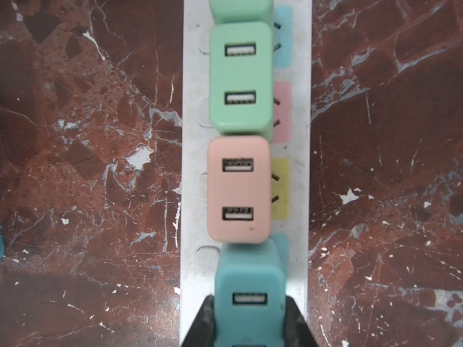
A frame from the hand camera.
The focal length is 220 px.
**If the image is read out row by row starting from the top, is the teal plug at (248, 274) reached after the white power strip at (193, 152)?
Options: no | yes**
yes

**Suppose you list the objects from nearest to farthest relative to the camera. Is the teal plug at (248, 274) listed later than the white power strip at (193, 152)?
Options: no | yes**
no

